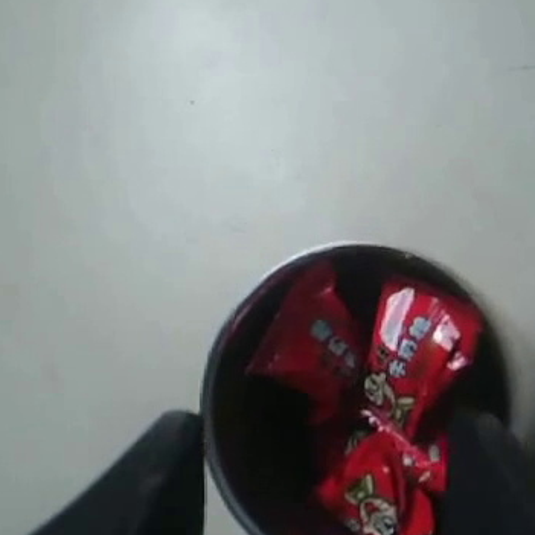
how far to the red candy at (310, 345) from the fingertips
A. 0.021 m
B. 0.045 m
Answer: B
